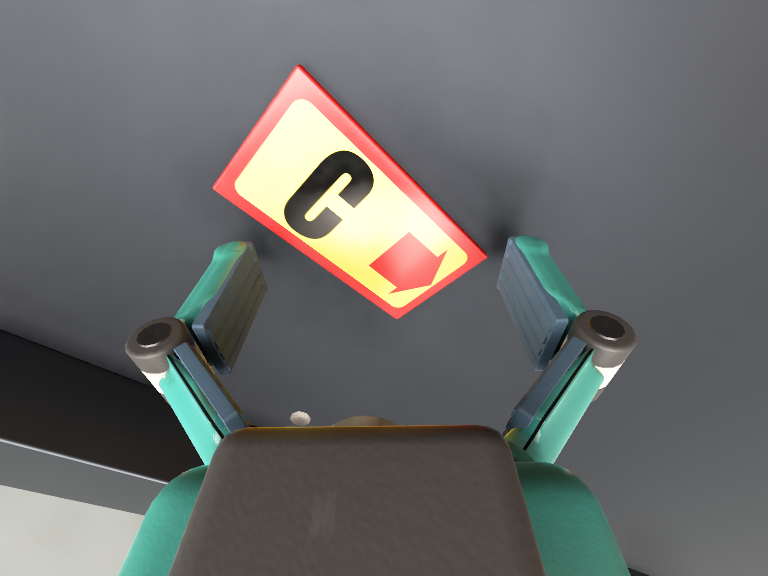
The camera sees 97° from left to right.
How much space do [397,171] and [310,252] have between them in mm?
51

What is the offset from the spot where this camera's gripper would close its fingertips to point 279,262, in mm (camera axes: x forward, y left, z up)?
(17, 46, 2)

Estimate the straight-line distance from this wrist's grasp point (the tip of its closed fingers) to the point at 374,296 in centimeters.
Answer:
2.9

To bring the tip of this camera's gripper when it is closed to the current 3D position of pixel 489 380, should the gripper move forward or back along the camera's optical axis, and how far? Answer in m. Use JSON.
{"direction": "forward", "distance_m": 0.077}

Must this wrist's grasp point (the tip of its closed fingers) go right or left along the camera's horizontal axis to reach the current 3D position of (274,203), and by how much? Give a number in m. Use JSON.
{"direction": "left", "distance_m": 0.041}

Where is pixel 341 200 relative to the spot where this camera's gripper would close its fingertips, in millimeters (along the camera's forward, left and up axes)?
(-7, 15, 23)

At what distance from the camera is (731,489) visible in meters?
0.33

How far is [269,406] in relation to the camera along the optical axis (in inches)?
9.18

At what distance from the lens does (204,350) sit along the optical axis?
0.11 meters

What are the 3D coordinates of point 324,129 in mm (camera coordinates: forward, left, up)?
(112, 20, 53)

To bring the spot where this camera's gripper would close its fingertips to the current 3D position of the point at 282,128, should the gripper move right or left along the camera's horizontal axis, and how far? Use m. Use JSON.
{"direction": "left", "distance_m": 0.032}

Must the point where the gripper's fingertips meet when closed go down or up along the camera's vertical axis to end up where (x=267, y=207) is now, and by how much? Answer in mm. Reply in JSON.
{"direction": "up", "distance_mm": 21}

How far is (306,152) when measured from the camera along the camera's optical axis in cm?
11.7

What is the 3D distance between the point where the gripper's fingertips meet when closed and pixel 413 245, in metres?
0.02

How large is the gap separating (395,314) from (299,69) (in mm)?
108

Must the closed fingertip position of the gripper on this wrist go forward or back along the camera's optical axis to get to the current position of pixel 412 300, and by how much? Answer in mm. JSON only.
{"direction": "forward", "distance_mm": 26}

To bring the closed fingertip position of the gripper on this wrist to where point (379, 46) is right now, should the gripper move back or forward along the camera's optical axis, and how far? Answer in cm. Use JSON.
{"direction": "back", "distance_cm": 3.5}

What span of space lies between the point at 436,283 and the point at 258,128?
9.4 centimetres

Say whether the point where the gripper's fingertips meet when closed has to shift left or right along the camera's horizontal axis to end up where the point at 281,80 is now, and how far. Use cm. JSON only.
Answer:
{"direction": "left", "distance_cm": 3.1}

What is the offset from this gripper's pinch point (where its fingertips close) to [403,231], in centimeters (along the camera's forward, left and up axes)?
(0.2, -0.9, 1.3)
